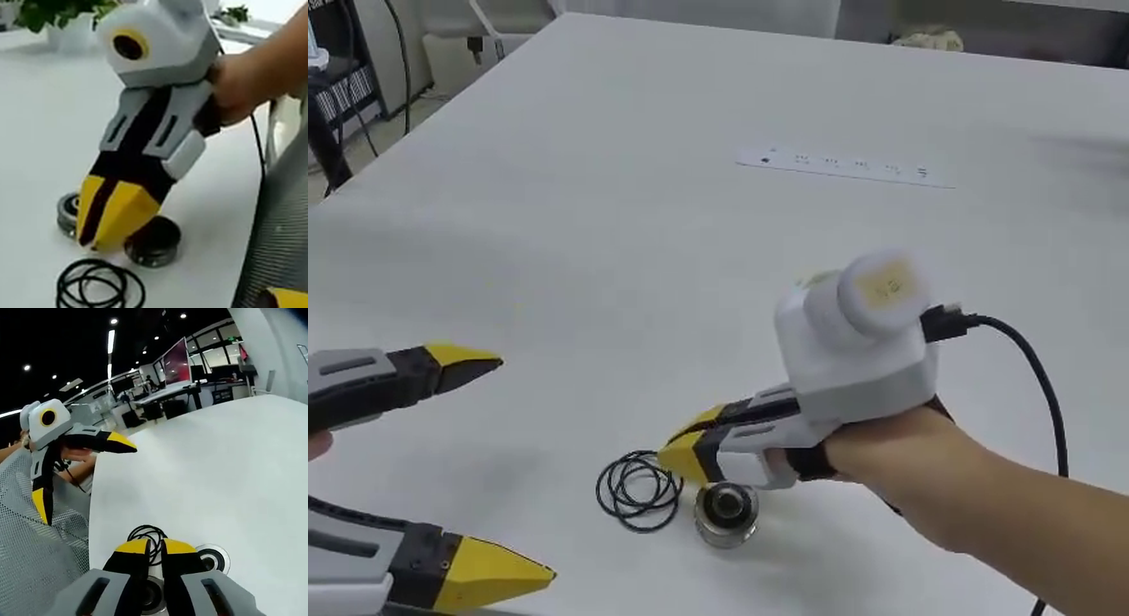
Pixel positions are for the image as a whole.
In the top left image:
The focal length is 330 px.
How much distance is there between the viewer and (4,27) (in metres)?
2.351

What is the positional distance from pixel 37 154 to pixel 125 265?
7.41 inches

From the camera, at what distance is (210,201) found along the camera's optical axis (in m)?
0.320

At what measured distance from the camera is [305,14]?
298 mm

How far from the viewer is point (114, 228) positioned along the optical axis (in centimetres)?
20.3

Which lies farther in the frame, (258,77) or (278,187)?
(278,187)

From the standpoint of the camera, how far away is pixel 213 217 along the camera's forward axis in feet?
0.972

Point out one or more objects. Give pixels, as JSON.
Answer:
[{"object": "rings", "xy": [100, 293]}]

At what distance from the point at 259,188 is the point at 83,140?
0.219 meters

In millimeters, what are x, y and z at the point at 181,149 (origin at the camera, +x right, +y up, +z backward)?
(17, 2, -206)

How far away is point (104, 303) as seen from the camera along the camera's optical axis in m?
0.194

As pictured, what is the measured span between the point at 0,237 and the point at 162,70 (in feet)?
0.583

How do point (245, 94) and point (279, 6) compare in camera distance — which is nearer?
point (245, 94)

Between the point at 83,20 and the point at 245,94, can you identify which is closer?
the point at 245,94

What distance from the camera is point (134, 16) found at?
0.654 ft

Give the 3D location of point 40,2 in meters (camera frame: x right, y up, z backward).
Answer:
(-0.301, 0.424, -0.799)

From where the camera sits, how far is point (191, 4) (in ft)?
0.665

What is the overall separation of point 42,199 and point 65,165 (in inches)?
2.64
